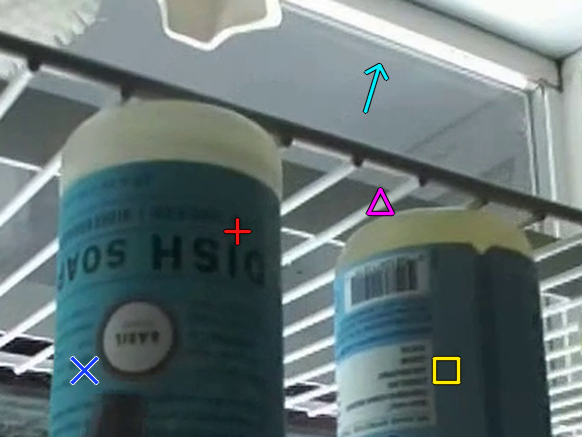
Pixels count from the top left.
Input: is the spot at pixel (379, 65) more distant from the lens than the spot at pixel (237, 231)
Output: yes
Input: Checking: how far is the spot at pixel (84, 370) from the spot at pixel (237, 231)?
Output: around 52 mm
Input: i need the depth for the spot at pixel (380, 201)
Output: around 360 mm
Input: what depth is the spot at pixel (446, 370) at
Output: around 328 mm
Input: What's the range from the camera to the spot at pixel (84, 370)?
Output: around 264 mm
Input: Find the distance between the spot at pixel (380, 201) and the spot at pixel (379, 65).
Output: around 509 mm
